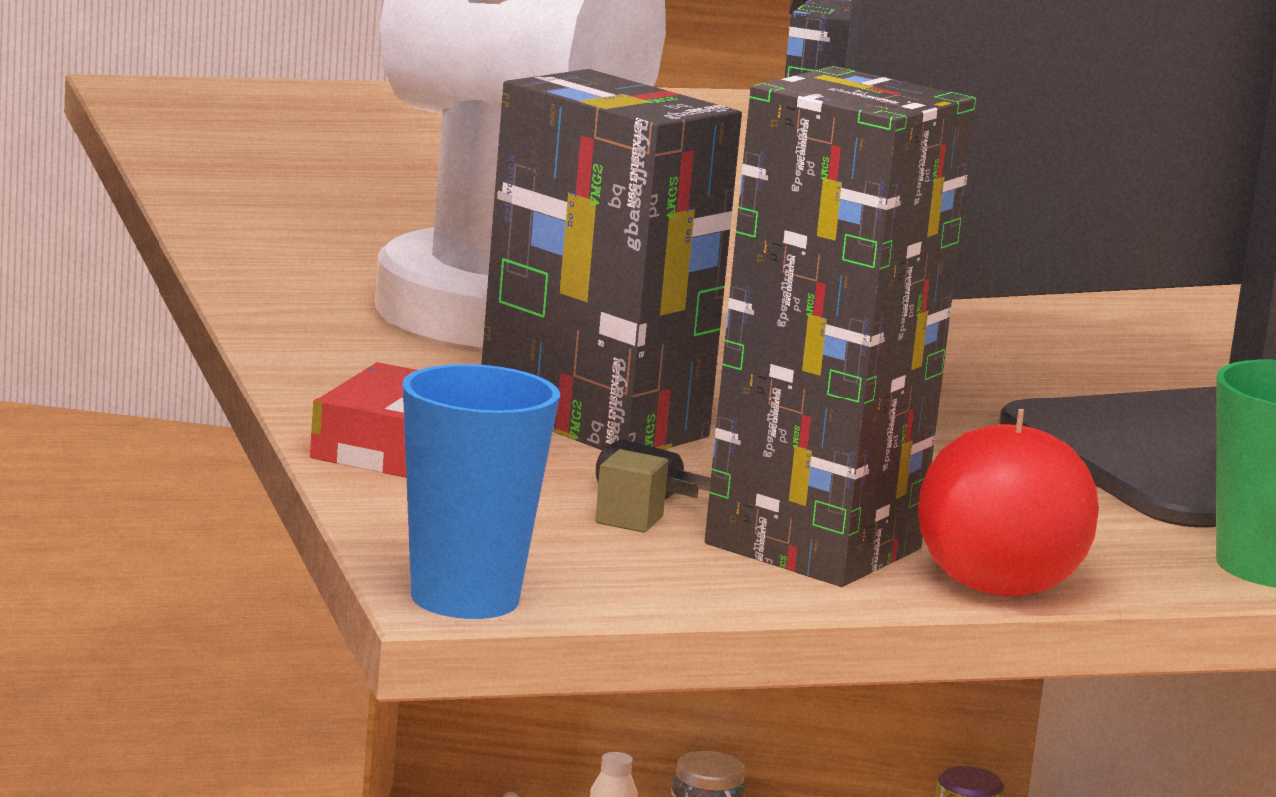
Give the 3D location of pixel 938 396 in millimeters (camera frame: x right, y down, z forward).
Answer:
(135, -1, 1452)

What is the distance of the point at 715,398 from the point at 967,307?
26.4cm

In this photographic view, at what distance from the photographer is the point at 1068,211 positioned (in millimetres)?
1545

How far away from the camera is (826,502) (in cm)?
141.5

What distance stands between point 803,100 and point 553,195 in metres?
0.215

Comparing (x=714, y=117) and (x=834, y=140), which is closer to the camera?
(x=834, y=140)

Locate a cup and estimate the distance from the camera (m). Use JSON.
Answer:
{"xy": [474, 483], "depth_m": 1.322}

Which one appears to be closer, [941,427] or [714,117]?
[714,117]

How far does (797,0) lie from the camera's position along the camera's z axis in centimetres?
201.0

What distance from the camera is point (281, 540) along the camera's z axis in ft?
13.228

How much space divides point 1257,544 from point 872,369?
0.685ft

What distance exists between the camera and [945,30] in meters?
1.482

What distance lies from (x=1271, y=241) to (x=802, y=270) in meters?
0.300

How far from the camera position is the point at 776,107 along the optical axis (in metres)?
1.389

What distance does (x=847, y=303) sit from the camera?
1388mm

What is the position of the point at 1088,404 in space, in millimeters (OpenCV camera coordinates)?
(233, 3, 1679)

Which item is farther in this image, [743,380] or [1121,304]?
[1121,304]

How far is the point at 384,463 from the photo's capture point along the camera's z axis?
1508mm
